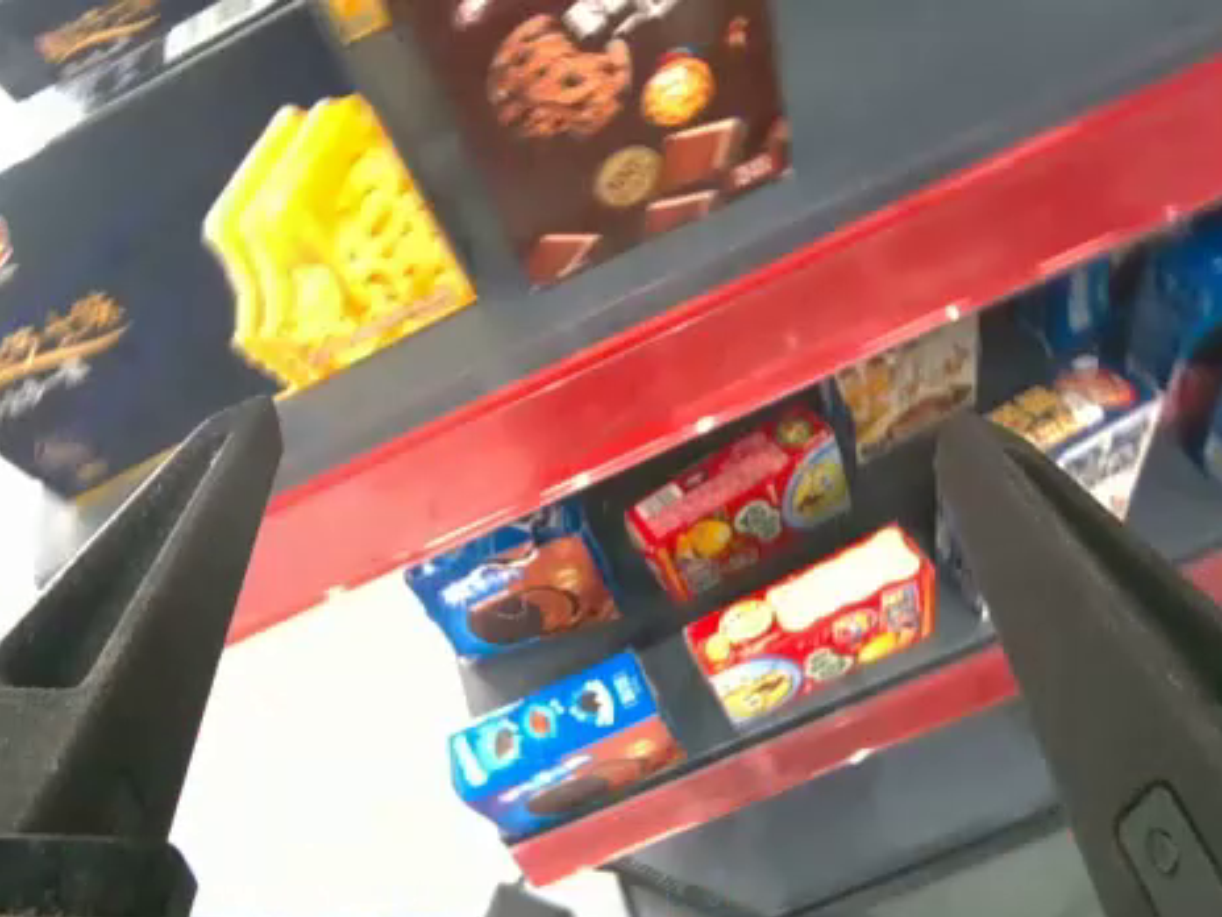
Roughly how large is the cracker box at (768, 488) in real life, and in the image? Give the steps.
Real size ≈ 14.3 cm
Opposite edges: (647, 560), (835, 449)
Size in the image = √((835 - 647)² + (560 - 449)²) = 218 px
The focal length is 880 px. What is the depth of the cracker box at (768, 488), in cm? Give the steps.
Depth = focal length · real size / size in the image = 880 · 14.3 / 218 = 57.7 cm
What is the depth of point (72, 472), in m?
0.28
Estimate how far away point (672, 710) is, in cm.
58.5
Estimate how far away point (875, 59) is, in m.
0.28
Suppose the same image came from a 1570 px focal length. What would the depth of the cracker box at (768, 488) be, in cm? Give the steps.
Depth = focal length · real size / size in the image = 1570 · 14.3 / 218 = 103.0 cm
